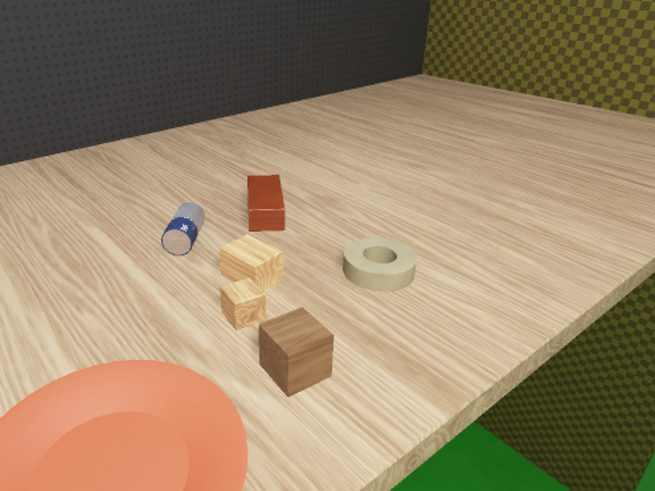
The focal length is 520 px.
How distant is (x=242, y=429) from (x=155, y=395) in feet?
0.235

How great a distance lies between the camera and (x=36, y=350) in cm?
38.9

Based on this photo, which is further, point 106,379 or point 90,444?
point 106,379

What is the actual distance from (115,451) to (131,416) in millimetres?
28

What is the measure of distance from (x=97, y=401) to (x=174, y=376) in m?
0.054

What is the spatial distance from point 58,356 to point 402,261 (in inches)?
12.22

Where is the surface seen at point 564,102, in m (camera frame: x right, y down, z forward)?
(0.467, -0.286, 1.090)

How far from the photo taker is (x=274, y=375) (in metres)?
0.376

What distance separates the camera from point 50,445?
312 millimetres

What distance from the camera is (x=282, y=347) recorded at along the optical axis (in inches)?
13.99

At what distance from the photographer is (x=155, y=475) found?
0.991 ft

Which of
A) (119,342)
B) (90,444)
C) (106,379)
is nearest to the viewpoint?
(90,444)

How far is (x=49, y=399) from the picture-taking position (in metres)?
0.331

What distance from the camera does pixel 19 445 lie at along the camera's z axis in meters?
0.302

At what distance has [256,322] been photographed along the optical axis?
0.433 m

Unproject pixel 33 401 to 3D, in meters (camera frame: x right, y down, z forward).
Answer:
(-0.195, 0.105, 0.326)
